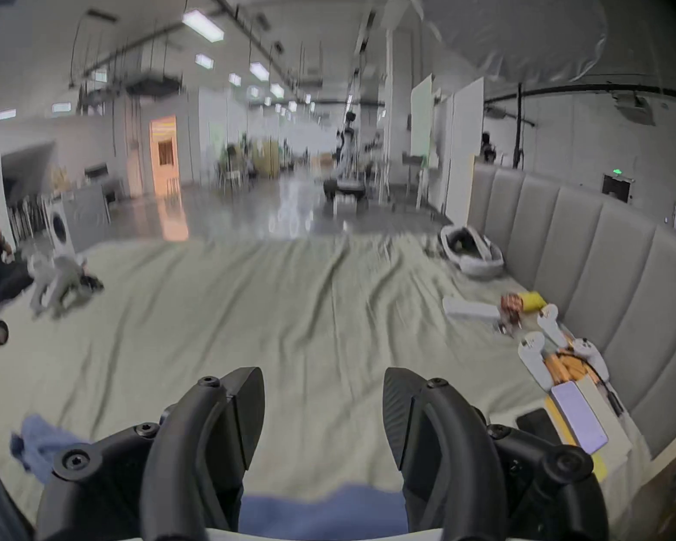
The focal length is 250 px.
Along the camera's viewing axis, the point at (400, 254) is 34 inches out.
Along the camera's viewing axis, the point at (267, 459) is 10 inches out.
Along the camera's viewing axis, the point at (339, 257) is 33 inches out.
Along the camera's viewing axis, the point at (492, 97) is 223 inches out.
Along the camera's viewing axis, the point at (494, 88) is 211 inches out.
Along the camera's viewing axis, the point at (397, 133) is 192 inches out.
